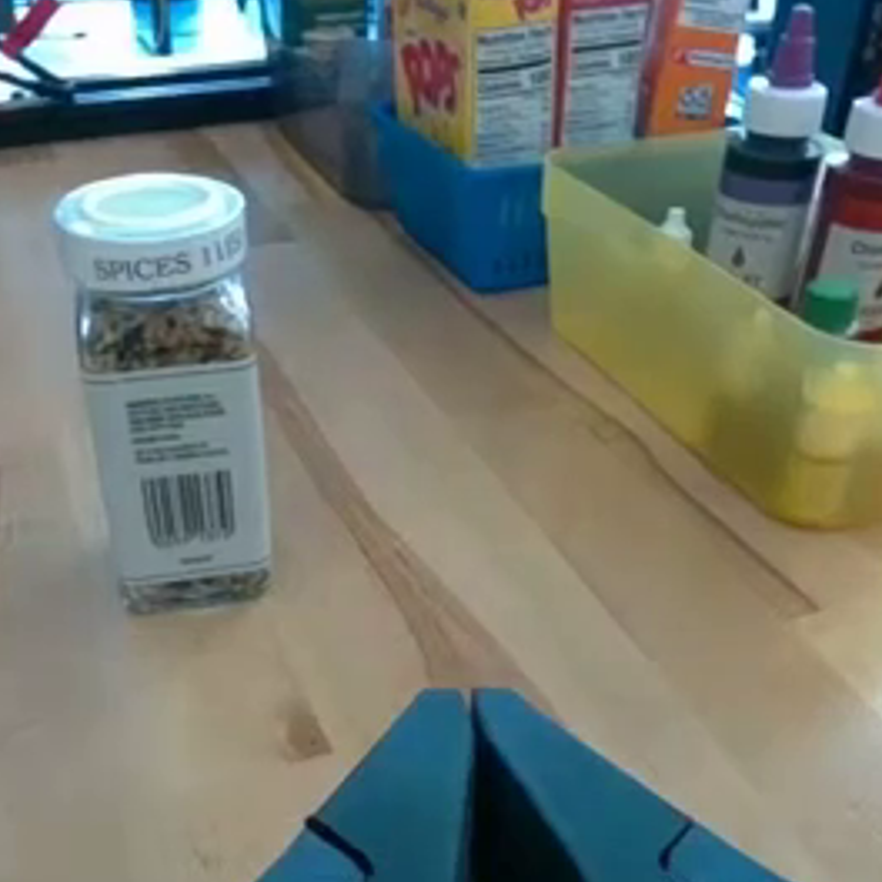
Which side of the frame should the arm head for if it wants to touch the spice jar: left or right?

left

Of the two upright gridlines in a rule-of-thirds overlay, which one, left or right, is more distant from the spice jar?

right

